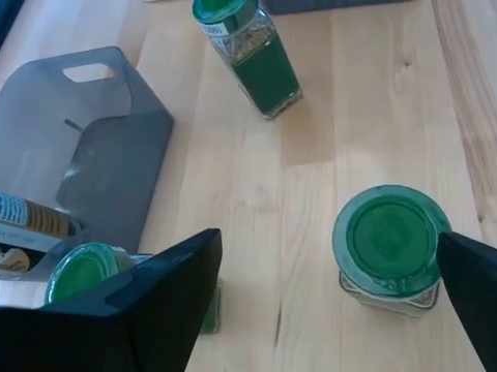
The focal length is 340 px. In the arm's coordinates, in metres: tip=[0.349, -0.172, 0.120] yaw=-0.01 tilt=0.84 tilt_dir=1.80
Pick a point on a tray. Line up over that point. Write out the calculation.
Tray: at (101, 155)
Spot straight below the gripper: (332, 263)
Gap right in the image ≈ -0.246 m
Gap up in the image ≈ 0.152 m
Image right, in the arm's axes = (cos(yaw), sin(yaw)) = (cos(-0.01), sin(-0.01)) = (1.000, -0.010)
Image up, in the arm's axes = (-sin(yaw), cos(yaw)) = (0.010, 1.000)
Move = gap right × image right + gap up × image up = -0.246 × (1.000, -0.010) + 0.152 × (0.010, 1.000) = (-0.244, 0.154) m
Goal = tip + move = (0.349, -0.172) + (-0.244, 0.154) = (0.105, -0.018) m
Distance to move = √((-0.244)² + 0.154²) = 0.289 m
Lined up to begin with (within 0.02 m)? 0.289 ≥ 0.02, so no
